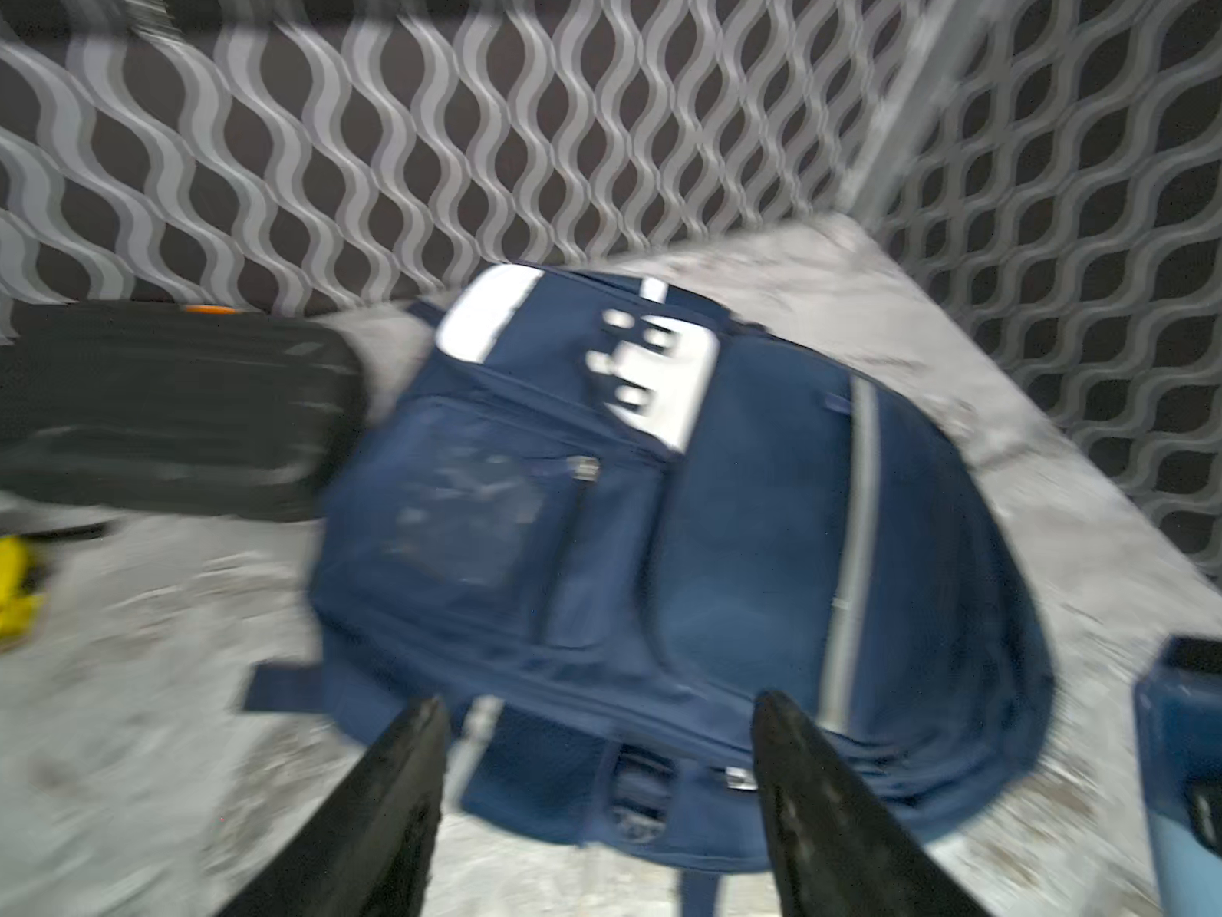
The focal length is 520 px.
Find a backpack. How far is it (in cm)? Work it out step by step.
Pixel: (650, 519)
Endpoints: (359, 445), (1029, 767)
Size in the image = √((1029 − 359)² + (767 − 445)²) = 743 px
Physical size ≈ 40.4 cm
Depth = focal length × physical size / size in the image = 520 × 40.4 / 743 = 28.3 cm
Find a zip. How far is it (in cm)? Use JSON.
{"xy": [583, 464], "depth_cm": 32.4}
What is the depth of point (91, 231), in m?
0.398
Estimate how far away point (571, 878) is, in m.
0.292
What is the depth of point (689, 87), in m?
0.493
